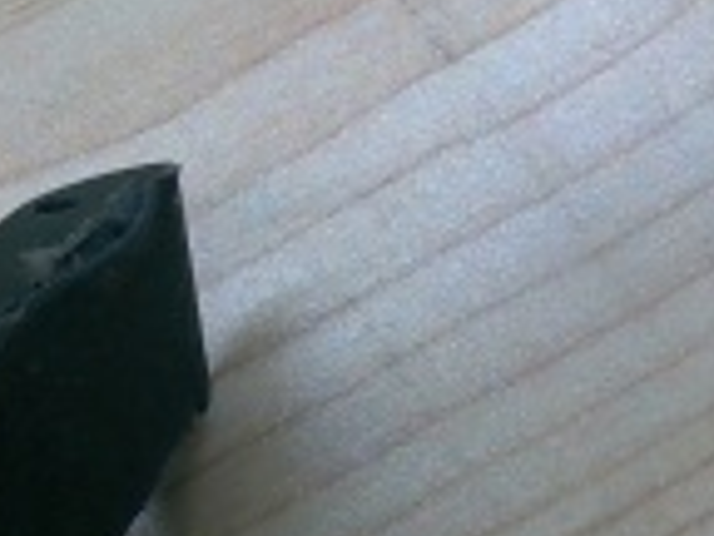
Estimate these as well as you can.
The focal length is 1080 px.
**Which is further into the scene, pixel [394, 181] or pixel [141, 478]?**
Pixel [394, 181].

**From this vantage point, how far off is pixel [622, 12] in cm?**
Roughly 11.1 cm.

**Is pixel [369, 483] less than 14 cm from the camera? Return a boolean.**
True

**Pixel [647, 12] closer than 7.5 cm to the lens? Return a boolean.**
False

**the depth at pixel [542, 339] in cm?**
Roughly 9.9 cm.

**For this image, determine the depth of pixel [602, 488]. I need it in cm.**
Roughly 9.2 cm.

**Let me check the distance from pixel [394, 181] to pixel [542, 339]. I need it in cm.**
Roughly 2.2 cm.

